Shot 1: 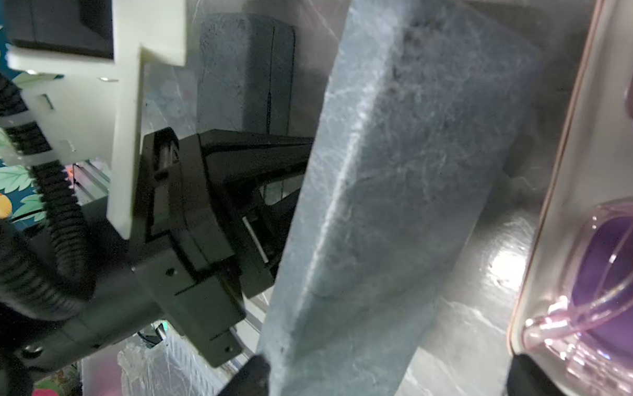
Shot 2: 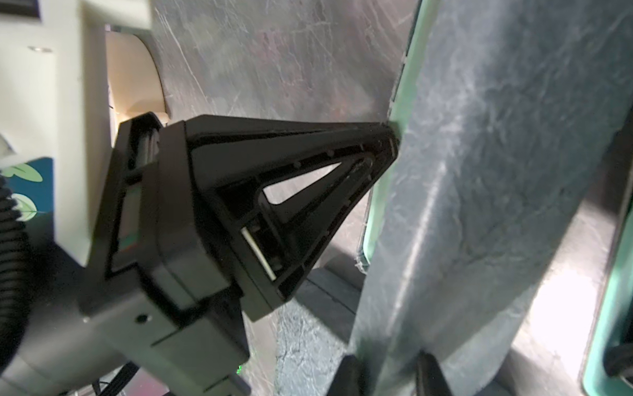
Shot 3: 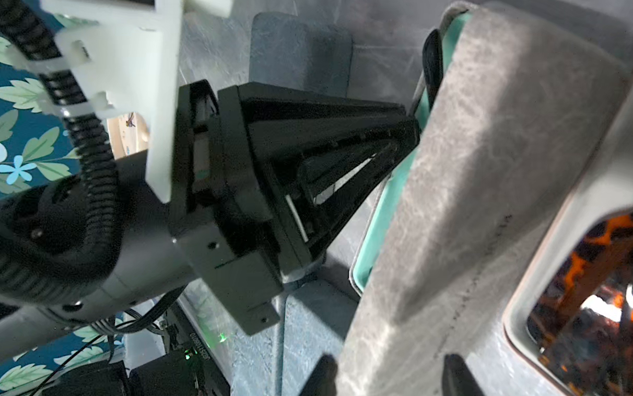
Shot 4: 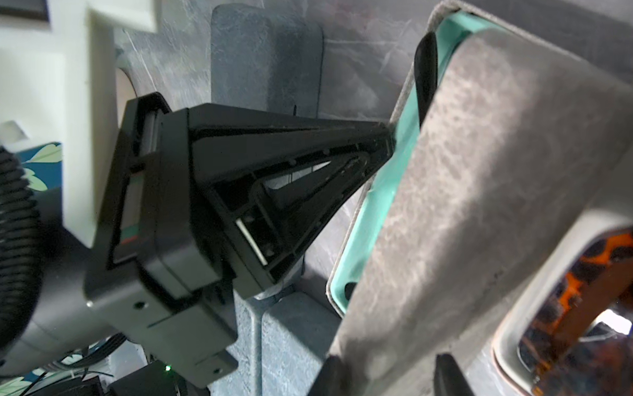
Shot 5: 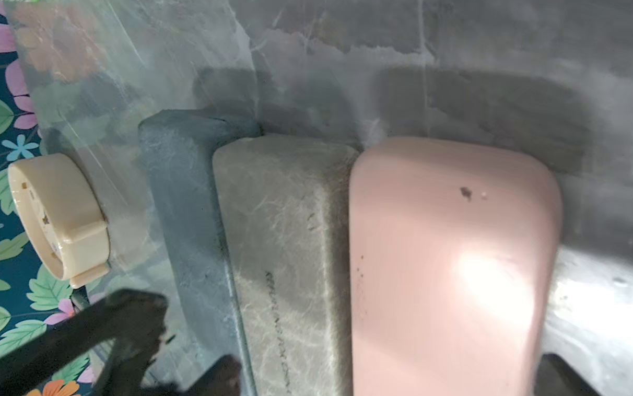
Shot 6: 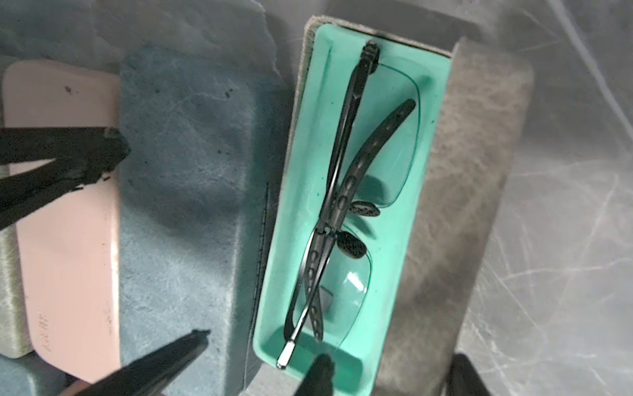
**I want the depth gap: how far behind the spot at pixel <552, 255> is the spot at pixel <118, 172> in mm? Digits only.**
39

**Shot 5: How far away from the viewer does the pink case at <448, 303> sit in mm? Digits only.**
107

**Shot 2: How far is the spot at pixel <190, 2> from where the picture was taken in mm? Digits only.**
273

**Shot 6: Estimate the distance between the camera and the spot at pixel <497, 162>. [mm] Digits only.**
63

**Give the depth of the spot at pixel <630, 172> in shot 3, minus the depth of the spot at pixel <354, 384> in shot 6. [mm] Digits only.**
-74

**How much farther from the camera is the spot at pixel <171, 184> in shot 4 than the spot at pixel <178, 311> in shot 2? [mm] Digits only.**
21

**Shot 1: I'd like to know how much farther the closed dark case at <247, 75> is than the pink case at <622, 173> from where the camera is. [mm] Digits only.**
108

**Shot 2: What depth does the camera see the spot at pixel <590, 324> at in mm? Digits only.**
120

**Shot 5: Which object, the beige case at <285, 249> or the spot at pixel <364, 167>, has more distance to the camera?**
beige case at <285, 249>

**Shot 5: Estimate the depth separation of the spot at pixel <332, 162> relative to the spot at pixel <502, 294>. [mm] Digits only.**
40

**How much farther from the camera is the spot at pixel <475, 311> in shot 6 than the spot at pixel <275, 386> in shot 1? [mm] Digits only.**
45

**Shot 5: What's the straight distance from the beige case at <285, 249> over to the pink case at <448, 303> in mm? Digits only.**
68

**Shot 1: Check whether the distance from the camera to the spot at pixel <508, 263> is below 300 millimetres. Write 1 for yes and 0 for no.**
1

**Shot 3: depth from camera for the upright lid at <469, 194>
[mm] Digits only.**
89

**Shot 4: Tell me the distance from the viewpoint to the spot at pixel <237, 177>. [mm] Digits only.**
127

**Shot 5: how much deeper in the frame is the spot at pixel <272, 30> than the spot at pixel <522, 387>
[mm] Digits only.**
64

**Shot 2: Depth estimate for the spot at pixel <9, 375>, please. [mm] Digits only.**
118

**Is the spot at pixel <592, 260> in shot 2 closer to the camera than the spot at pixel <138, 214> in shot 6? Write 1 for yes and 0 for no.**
1

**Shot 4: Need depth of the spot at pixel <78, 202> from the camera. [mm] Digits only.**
115

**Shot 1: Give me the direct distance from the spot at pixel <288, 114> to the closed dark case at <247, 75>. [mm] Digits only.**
37

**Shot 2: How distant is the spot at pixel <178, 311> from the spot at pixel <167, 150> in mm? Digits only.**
54

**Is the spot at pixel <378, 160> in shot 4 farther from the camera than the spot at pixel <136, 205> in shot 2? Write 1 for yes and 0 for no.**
1

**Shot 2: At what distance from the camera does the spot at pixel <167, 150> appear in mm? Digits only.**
130

